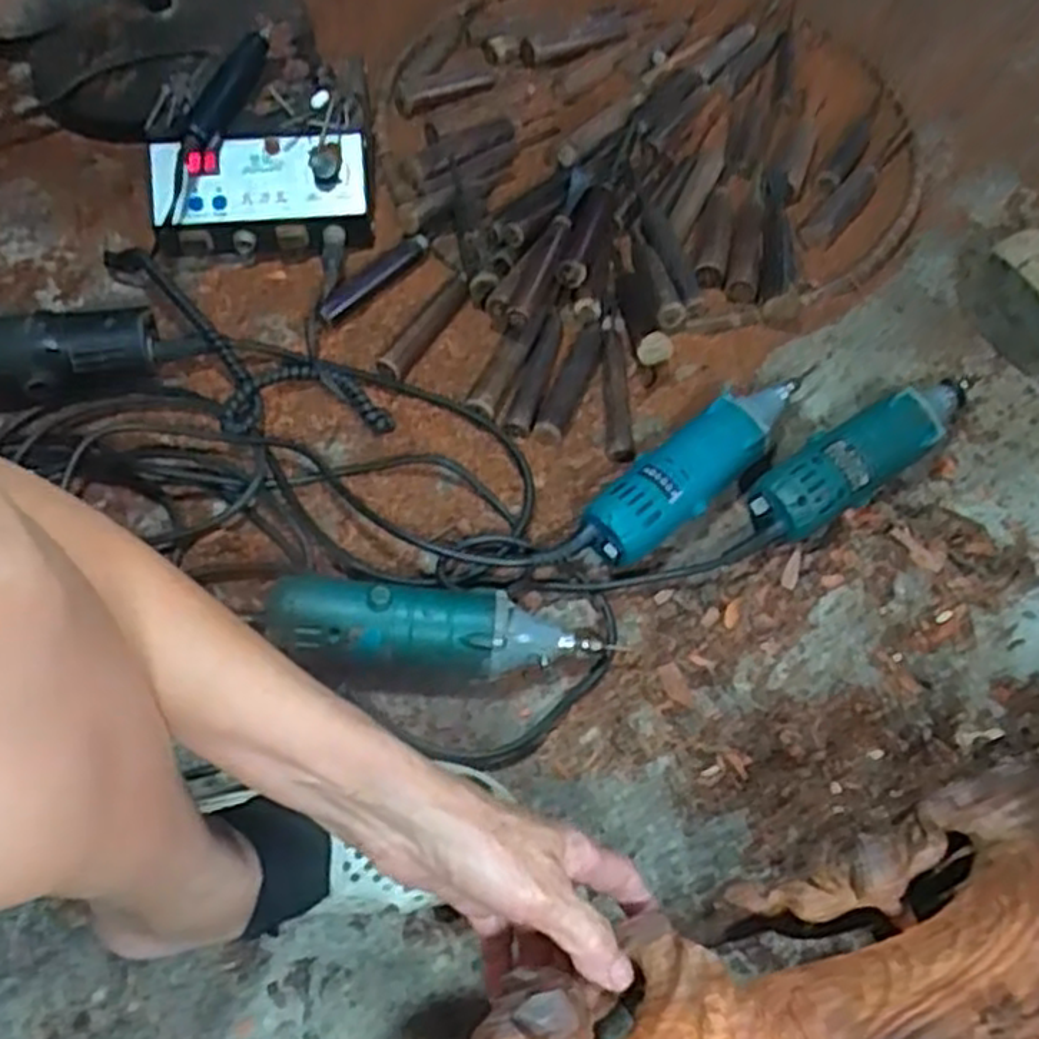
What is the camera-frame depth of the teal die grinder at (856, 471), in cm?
70.2
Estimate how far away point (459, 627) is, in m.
0.59
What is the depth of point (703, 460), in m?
0.66
